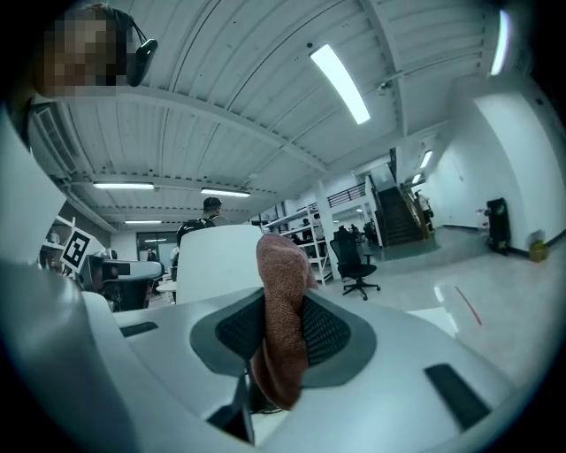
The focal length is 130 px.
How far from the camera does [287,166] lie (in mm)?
3148

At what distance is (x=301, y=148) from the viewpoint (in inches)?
100.15

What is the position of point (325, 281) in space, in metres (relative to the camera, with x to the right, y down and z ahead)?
(1.040, 1.462, 3.070)

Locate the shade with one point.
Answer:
(217,256)

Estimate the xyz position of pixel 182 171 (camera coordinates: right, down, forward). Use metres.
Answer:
(-2.162, -1.103, 2.352)

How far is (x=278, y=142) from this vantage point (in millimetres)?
2048

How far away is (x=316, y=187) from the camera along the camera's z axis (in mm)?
3553

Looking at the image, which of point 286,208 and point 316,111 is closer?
point 316,111

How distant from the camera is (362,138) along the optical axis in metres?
2.351

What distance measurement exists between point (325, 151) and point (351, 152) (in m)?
0.724

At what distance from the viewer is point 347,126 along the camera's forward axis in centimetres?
201.3

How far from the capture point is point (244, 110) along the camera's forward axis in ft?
4.892

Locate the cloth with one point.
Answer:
(284, 310)

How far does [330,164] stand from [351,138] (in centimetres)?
93.5

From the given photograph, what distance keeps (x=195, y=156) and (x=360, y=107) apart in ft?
9.082

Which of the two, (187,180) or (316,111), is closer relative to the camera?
(316,111)

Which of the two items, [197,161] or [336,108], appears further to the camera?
[197,161]

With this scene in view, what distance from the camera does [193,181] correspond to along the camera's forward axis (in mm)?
2779

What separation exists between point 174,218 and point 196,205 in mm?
1211
